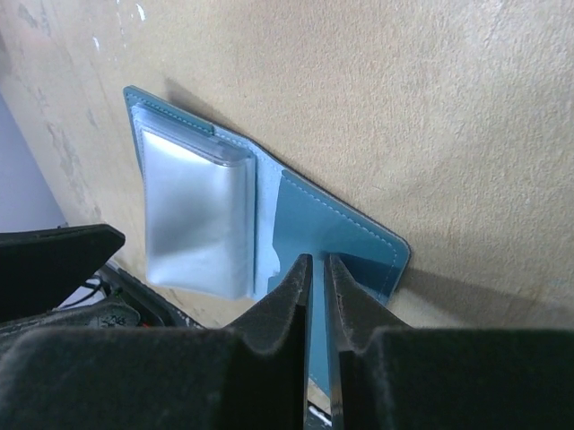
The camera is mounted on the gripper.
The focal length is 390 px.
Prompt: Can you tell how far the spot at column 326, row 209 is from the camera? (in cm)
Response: 14.6 centimetres

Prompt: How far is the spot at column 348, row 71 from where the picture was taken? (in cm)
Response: 11.6 centimetres

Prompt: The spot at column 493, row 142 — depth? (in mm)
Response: 92 millimetres

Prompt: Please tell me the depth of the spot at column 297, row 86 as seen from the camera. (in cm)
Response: 13.5 centimetres

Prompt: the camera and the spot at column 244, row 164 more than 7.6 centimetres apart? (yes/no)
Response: Yes

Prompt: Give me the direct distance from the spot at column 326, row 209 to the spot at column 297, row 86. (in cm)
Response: 4.5 centimetres

